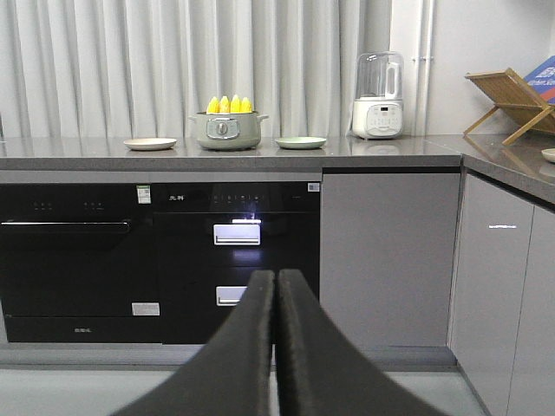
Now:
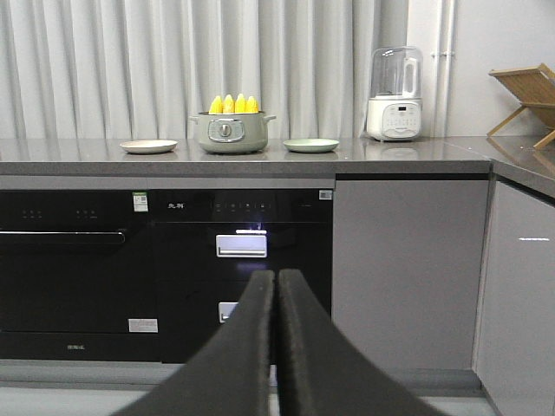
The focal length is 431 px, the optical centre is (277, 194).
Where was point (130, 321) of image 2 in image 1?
[133, 304]
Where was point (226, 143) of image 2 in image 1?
[223, 140]
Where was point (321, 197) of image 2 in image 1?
[309, 189]
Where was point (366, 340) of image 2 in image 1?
[351, 320]
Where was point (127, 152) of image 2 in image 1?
[130, 149]
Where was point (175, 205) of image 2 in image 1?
[176, 197]
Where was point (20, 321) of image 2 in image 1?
[30, 306]
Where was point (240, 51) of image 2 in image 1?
[234, 55]
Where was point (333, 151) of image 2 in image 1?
[321, 147]
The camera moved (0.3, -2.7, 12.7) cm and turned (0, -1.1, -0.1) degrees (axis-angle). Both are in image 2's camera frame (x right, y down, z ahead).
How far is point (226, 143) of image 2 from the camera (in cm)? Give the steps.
Same point in image 1: (223, 140)
Lens distortion: small
Corrected for the turn = (223, 140) rotated by (0, 1.1, 0.1) degrees = (231, 140)
Disparity in x = 231 − 226 = 5 px, too small to triangulate
Depth by eye ≈ 140.3 cm
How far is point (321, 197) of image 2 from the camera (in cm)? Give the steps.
Same point in image 1: (309, 189)
Lens distortion: small
Corrected for the turn = (309, 189) rotated by (0, 1.1, 0.1) degrees = (317, 189)
Disparity in y = 189 − 197 = -8 px, too small to triangulate
Depth by eye ≈ 134.3 cm
